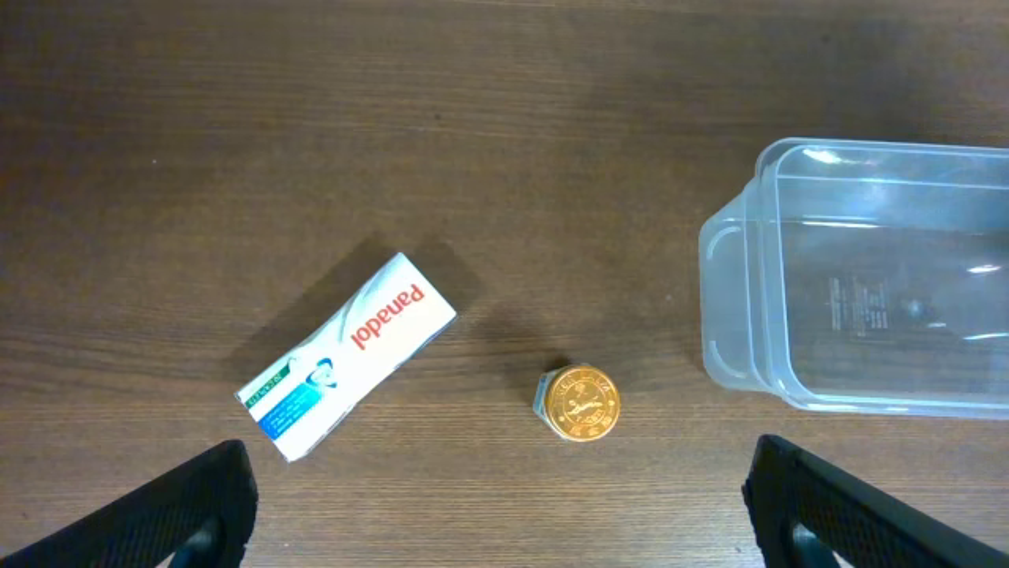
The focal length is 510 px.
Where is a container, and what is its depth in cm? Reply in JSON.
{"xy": [856, 243], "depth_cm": 35.1}
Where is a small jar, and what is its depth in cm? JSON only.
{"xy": [576, 404], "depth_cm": 26.8}
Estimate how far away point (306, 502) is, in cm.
29.9
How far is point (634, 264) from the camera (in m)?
0.340
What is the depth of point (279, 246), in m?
0.327
